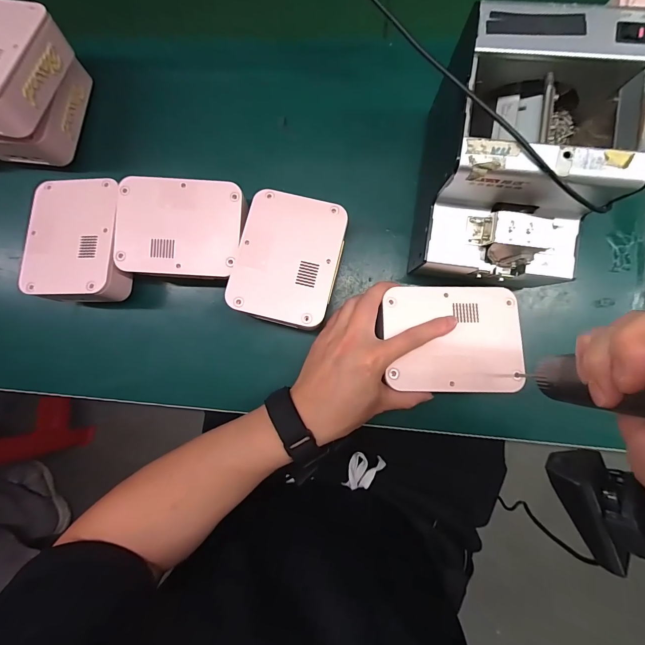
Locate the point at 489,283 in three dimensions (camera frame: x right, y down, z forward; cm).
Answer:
(15.4, -3.8, 32.3)

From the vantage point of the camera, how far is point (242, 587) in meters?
0.262

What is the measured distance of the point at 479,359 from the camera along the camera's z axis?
32.4 cm

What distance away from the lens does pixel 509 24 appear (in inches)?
9.12

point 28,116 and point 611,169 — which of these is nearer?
point 611,169

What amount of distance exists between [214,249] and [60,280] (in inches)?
6.76

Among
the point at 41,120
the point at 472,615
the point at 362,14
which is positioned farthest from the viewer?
the point at 472,615

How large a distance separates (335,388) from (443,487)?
0.277 meters

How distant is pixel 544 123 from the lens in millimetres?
248

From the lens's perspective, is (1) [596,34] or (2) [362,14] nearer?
(1) [596,34]

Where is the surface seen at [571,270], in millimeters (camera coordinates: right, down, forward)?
(209, -45, 293)

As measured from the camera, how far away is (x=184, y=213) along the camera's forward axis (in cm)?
34.4

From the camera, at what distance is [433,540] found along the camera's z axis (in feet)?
1.469

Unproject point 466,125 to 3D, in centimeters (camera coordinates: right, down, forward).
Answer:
(10.1, -14.0, 23.8)

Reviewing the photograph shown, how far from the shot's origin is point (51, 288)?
35.5 cm

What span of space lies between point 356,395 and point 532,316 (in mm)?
220

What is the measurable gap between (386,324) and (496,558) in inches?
46.61

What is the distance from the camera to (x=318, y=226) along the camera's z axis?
0.338m

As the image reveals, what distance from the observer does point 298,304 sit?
1.076 ft

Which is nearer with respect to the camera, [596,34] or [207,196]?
[596,34]

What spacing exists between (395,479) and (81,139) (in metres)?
0.585

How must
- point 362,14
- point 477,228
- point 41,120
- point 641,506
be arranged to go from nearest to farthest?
point 641,506, point 477,228, point 41,120, point 362,14

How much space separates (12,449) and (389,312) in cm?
116.2
